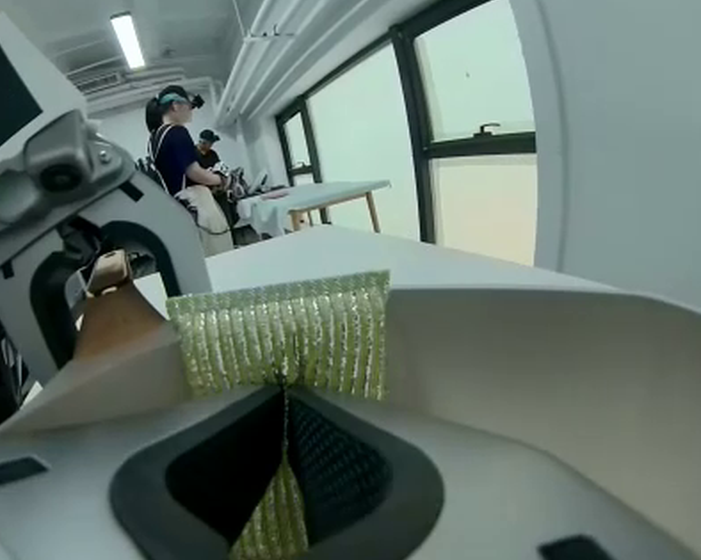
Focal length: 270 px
Between pixel [223, 127] and pixel [166, 45], the one lying at greater depth is pixel [223, 127].
The camera sees pixel [271, 372] at a depth of 0.4ft.
Looking at pixel [333, 59] and pixel [290, 171], the camera sits closer to pixel [333, 59].
In this image, the depth of pixel [258, 143] is roughly 11.7ft.
Looking through the camera, pixel [427, 82] is about 4.8ft away.
